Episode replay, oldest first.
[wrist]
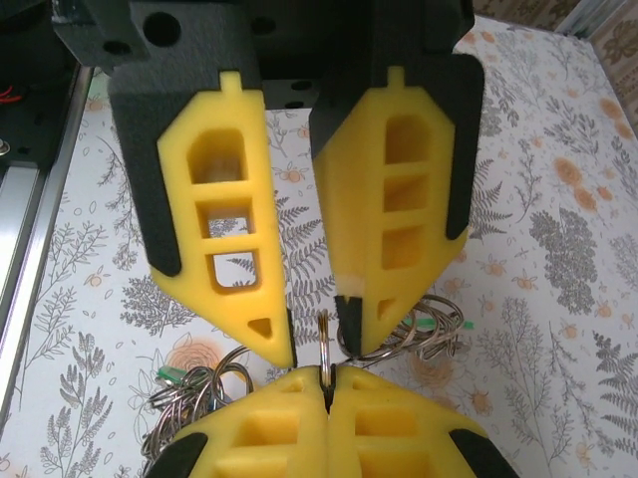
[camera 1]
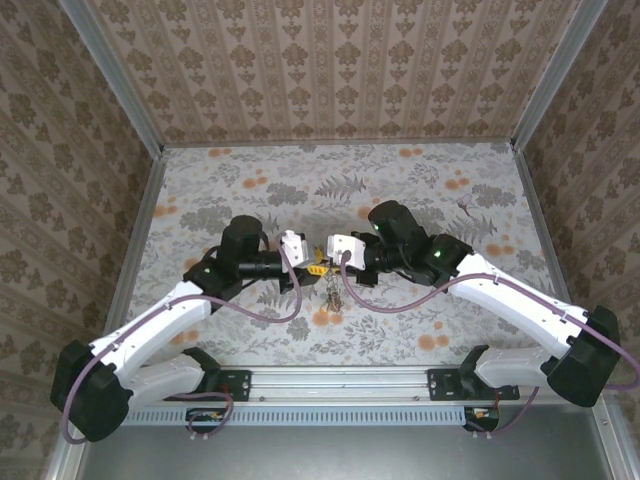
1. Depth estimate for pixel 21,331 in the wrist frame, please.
~10.6 inches
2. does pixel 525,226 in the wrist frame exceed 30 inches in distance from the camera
no
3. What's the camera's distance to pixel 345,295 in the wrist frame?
~4.1 inches
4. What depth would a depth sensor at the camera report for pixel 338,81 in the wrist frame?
~3.8 inches
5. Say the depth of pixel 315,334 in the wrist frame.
~12.6 inches
